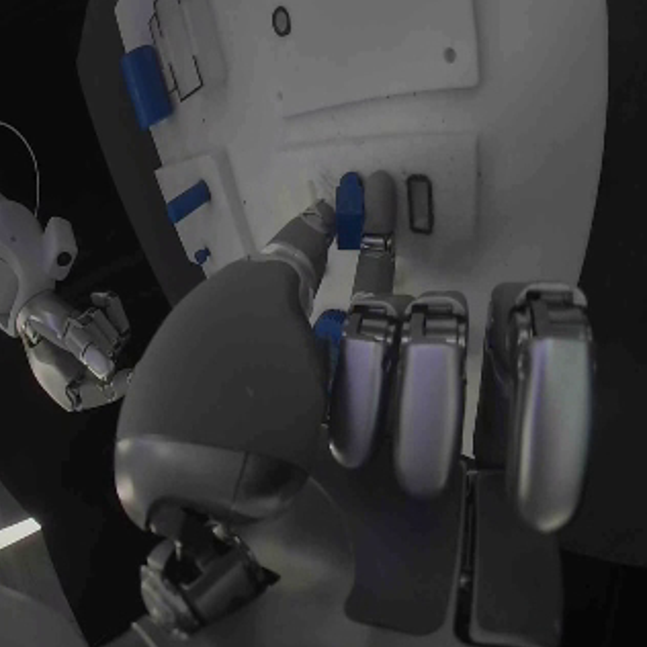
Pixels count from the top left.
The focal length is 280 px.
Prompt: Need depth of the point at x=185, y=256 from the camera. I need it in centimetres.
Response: 39 centimetres

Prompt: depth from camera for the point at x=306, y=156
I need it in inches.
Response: 6 inches

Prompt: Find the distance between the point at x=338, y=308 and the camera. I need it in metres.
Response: 0.21 metres

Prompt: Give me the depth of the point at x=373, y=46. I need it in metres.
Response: 0.09 metres

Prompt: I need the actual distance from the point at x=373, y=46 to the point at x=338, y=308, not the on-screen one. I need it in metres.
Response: 0.15 metres

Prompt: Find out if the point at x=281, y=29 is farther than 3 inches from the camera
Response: yes

